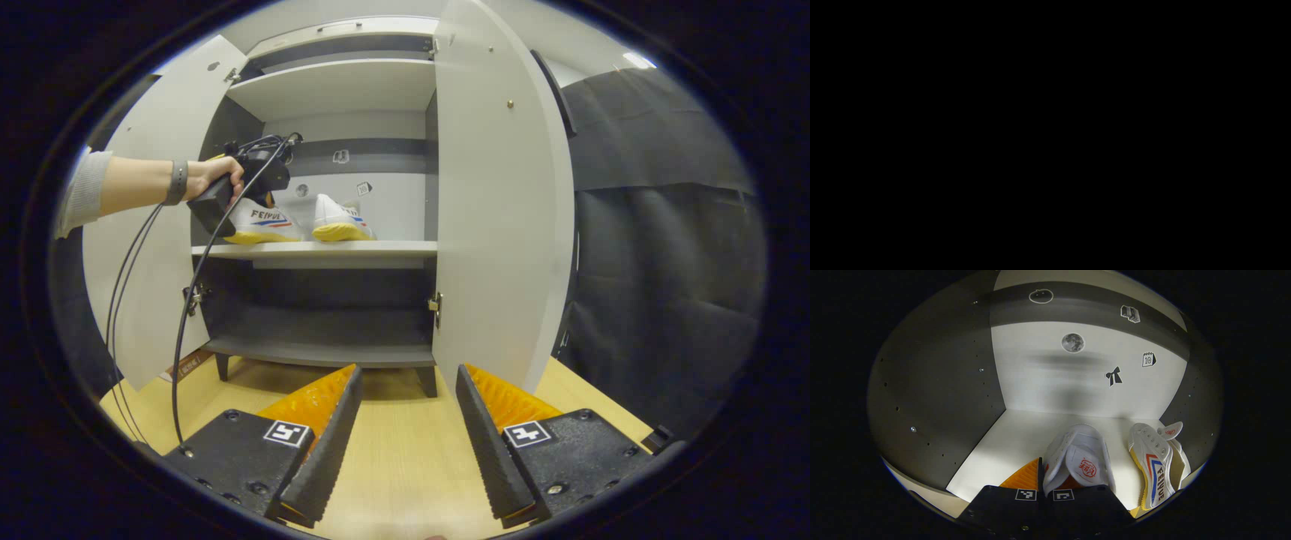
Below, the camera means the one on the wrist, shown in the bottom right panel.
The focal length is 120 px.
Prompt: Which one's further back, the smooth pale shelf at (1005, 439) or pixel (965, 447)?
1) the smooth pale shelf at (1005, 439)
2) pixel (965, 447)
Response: 1) the smooth pale shelf at (1005, 439)

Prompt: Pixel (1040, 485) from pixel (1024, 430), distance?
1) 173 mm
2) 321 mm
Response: 1) 173 mm

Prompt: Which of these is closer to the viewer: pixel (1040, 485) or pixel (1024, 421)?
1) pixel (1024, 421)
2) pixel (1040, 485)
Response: 2) pixel (1040, 485)

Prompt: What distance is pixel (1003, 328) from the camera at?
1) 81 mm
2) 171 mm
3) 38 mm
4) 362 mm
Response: 2) 171 mm

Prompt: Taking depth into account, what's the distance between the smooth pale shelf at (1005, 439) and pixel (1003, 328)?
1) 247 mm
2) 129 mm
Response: 1) 247 mm

